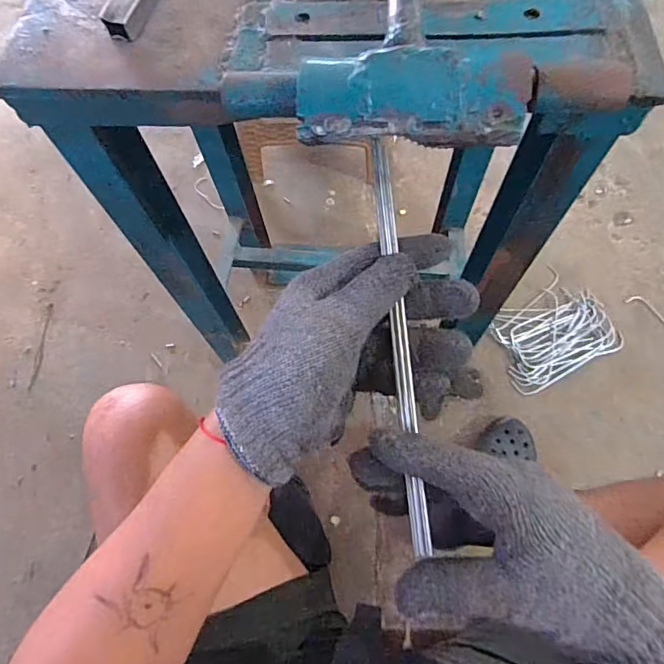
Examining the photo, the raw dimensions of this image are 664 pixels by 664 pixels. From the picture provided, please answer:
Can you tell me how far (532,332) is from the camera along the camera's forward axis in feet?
3.18

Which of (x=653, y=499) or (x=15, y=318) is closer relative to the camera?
(x=653, y=499)

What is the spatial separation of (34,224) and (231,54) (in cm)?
103.9

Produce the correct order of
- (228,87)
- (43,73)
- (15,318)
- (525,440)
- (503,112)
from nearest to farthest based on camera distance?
(503,112) < (228,87) < (43,73) < (525,440) < (15,318)

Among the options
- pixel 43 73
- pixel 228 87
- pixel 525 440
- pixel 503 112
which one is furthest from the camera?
pixel 525 440

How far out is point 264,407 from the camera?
0.26 metres

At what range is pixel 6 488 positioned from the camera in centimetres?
91.5

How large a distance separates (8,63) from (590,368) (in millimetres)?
983

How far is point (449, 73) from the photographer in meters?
0.23

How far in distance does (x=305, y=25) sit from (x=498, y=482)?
0.949 ft

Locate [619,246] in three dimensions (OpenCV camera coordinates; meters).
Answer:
(0.590, -0.184, 1.032)

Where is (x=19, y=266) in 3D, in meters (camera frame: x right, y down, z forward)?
(-0.710, -0.153, 1.065)

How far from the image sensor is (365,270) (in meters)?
0.28

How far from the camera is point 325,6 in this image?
0.30 meters

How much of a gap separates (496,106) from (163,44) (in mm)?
223

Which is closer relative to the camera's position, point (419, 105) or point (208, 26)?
point (419, 105)

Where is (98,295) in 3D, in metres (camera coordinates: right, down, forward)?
(-0.503, -0.084, 1.022)

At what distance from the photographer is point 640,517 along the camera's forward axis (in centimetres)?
51.5

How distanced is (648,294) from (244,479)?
38.35 inches

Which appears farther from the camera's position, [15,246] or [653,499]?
[15,246]

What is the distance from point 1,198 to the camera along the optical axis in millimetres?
1143

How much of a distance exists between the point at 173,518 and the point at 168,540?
0.039 feet

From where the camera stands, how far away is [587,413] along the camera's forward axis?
0.94 metres
